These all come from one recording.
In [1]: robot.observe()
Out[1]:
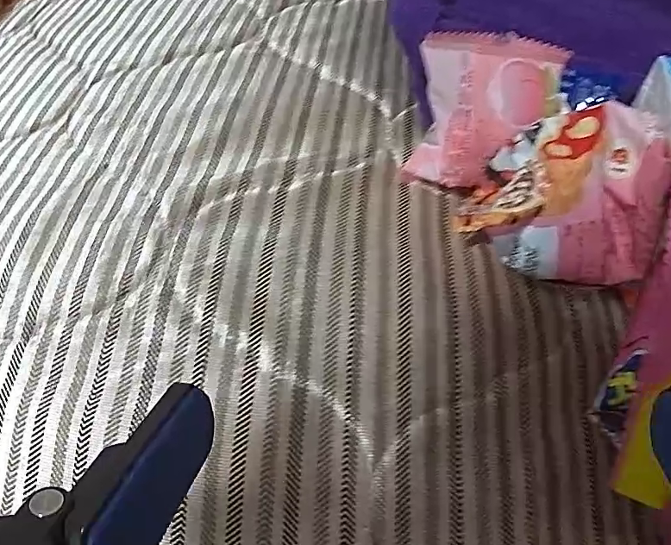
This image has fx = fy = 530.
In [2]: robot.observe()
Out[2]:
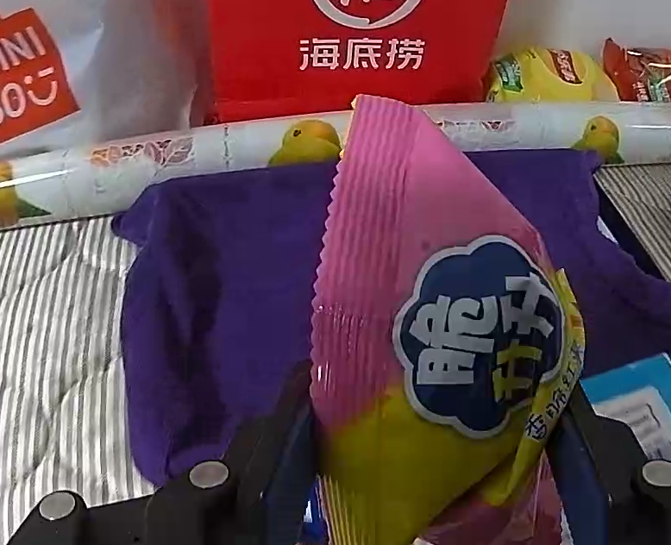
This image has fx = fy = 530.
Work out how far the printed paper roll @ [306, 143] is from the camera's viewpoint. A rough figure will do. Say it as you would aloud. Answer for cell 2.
Thirty-six centimetres.

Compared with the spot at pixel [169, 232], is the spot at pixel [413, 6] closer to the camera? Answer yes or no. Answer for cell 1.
No.

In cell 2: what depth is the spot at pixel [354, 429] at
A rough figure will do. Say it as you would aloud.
Ten centimetres.

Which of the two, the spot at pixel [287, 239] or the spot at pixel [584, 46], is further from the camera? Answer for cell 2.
The spot at pixel [584, 46].

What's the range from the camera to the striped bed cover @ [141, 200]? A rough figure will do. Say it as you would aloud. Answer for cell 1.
Twenty centimetres.

